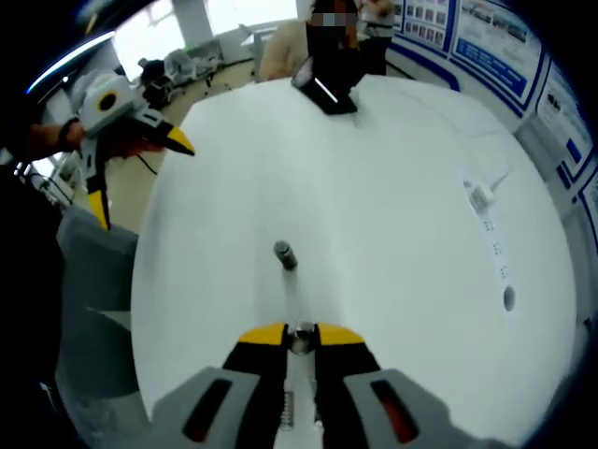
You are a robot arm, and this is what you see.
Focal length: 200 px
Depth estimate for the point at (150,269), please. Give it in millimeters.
The depth is 227 millimeters.
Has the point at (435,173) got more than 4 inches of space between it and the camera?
Yes
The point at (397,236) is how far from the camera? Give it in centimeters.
22.3 centimeters, roughly.
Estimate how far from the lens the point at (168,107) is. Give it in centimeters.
That's 220.8 centimeters.
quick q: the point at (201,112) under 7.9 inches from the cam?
No
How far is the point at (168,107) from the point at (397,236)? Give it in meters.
About 3.731 meters.
